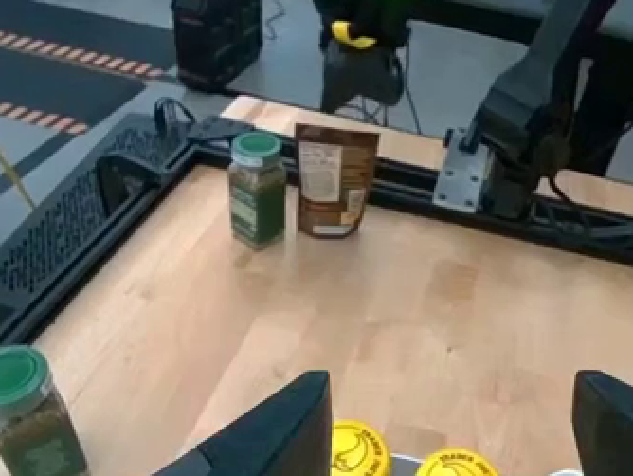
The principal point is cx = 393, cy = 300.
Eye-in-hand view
Where does the green-lidded jar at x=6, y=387 lie, in cm, relative to the point between the gripper's closed fingertips? Use camera axes x right, y down, z forward.
[-22.9, 3.1, 23.5]
